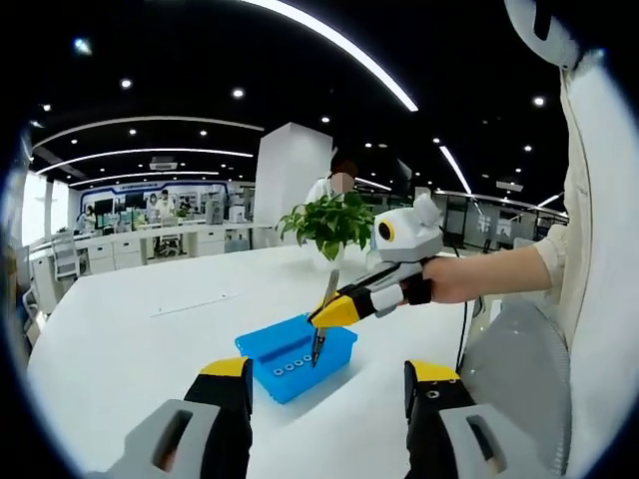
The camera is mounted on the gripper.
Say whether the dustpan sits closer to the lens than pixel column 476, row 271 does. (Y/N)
Dustpan not found

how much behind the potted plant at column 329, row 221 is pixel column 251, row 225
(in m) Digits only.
2.224

